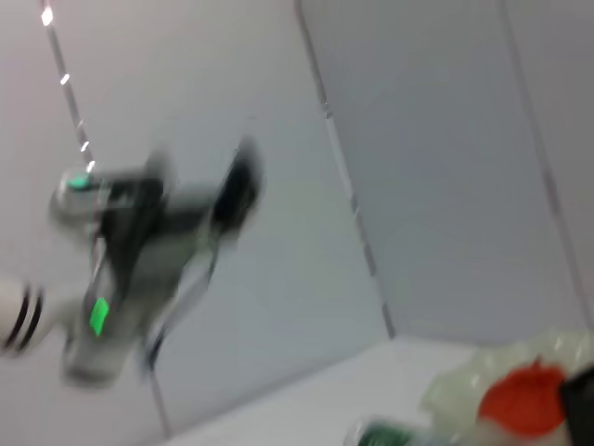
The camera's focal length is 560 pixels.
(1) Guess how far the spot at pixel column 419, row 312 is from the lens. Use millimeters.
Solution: 892
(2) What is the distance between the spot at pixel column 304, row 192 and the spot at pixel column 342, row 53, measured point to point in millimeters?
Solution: 234
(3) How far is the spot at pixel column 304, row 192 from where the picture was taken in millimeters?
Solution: 957
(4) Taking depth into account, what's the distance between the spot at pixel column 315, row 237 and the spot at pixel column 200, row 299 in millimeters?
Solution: 218
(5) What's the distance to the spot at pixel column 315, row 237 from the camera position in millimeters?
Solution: 958
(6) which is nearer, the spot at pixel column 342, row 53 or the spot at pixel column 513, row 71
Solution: spot at pixel column 513, row 71
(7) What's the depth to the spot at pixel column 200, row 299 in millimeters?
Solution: 884
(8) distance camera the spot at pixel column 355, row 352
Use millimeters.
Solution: 963
